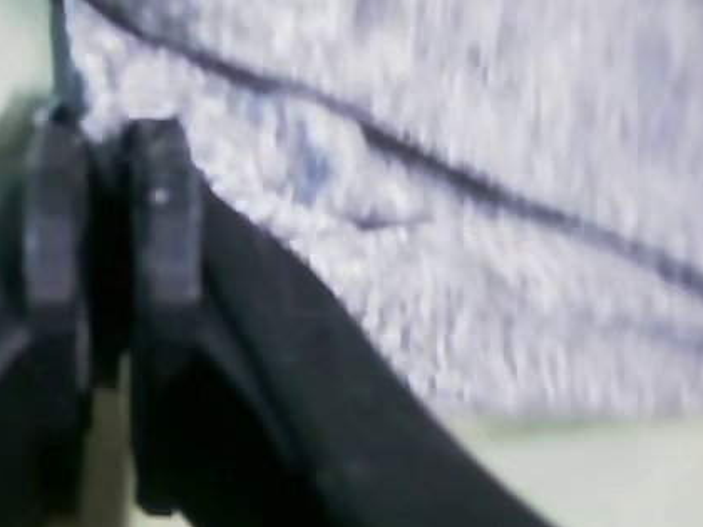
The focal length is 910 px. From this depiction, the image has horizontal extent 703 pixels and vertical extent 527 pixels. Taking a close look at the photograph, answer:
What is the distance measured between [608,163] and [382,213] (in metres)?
0.054

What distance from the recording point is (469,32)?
16.2 centimetres

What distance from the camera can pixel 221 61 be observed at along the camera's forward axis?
0.418ft

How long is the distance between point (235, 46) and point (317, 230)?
3.0cm

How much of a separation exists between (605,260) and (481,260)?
0.099ft

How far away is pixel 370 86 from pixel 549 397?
0.207 ft

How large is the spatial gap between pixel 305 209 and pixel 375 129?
0.059 ft

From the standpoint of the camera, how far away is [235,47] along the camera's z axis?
5.03 inches

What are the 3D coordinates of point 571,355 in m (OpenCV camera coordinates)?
(0.036, 0.016, 0.171)

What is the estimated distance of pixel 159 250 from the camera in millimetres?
85

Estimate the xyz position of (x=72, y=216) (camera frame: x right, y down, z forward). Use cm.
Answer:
(-2.7, -0.5, 8.6)

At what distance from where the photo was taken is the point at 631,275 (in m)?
0.182

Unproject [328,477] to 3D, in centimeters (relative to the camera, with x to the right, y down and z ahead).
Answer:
(-0.2, 1.6, 6.8)

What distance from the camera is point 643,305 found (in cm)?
18.3

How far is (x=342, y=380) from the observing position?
0.257ft

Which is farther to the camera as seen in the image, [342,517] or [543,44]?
[543,44]

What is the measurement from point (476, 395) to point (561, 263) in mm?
30

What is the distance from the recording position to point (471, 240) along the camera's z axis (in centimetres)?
15.8

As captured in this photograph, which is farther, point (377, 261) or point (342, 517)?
point (377, 261)

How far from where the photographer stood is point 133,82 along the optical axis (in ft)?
0.397
